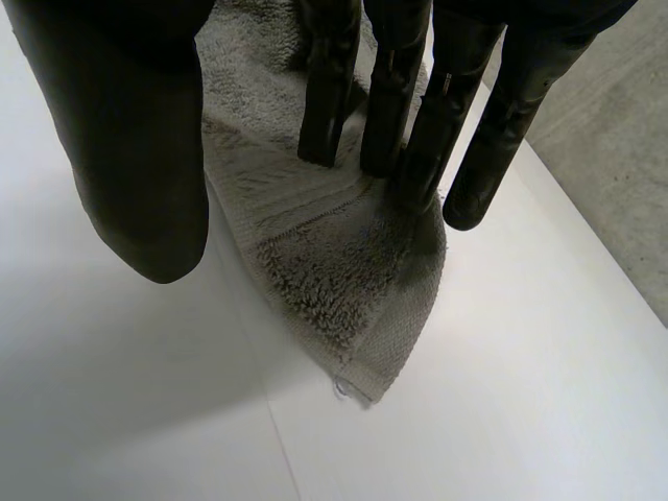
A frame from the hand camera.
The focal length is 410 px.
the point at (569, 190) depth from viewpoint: 21.6 inches
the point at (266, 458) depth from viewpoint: 6.1 inches
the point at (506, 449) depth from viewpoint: 8.8 inches
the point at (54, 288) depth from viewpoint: 5.9 inches
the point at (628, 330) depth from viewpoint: 15.7 inches
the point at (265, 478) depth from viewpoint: 5.9 inches
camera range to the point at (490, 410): 9.2 inches
